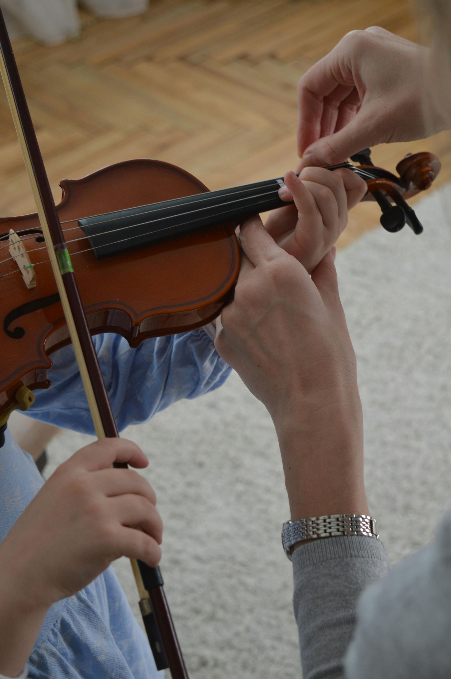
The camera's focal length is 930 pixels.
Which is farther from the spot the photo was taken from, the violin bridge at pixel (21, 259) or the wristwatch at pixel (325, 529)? The violin bridge
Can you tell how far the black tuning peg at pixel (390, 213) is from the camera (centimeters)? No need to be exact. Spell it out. Sixty-five centimetres
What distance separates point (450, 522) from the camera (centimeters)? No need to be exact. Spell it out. Thirty-eight centimetres
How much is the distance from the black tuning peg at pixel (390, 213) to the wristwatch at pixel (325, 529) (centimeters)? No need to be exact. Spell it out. Twenty-five centimetres
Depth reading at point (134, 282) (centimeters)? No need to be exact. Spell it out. Fifty-nine centimetres
